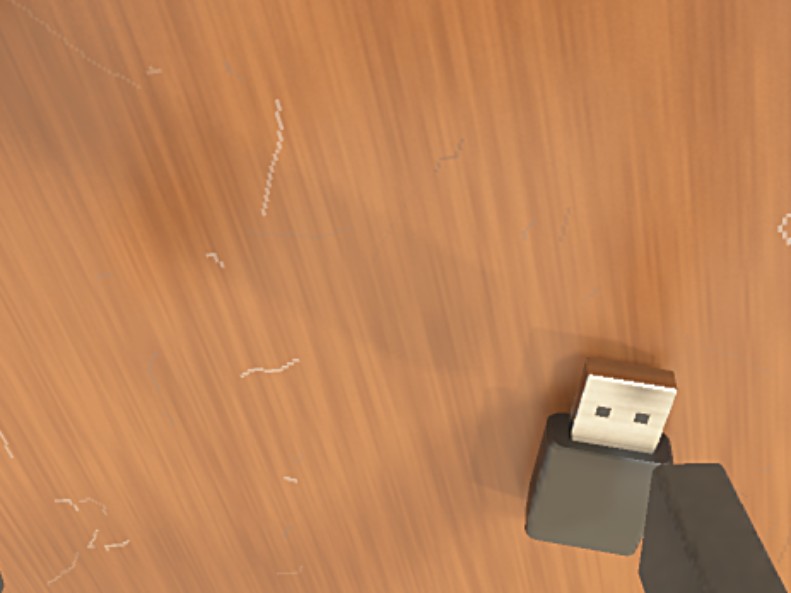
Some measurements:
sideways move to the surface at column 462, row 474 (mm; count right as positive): 21
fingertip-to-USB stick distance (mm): 42
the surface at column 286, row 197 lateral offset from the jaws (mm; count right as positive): -4
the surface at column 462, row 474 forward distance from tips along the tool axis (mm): 28
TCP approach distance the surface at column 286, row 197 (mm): 26
